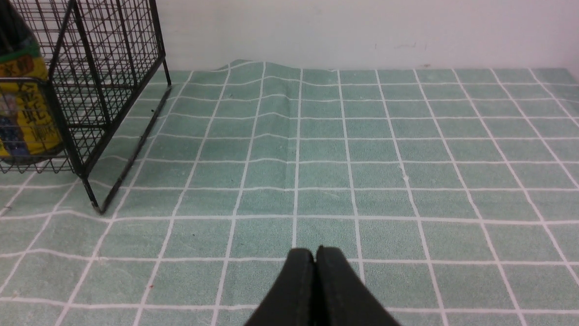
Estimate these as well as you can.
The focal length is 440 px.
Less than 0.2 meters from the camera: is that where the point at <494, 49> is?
no
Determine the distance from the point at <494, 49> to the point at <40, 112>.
0.491 meters
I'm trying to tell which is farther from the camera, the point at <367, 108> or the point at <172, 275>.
the point at <367, 108>
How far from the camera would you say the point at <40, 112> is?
0.325 meters
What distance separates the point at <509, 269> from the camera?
0.304 meters
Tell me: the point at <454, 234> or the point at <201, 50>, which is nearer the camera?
the point at <454, 234>
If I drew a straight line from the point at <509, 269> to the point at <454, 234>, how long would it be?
0.044 meters
